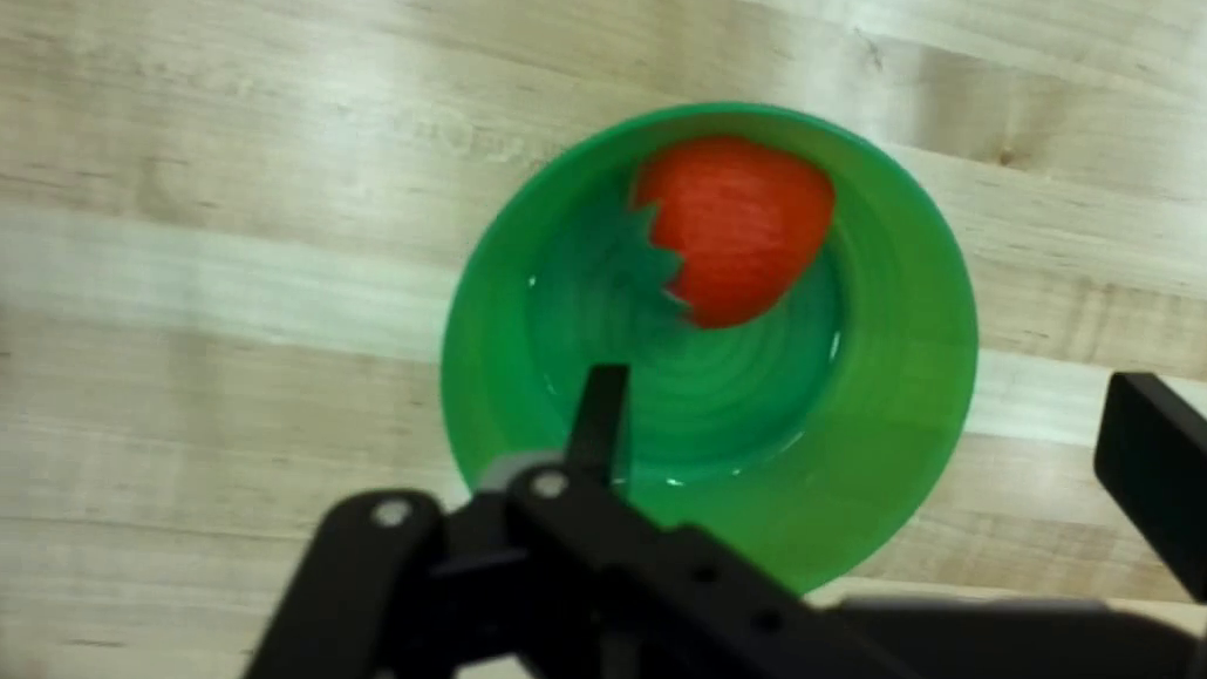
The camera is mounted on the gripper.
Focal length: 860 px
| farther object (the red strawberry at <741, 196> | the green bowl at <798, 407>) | The green bowl |
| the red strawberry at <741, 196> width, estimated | 4.3 centimetres |
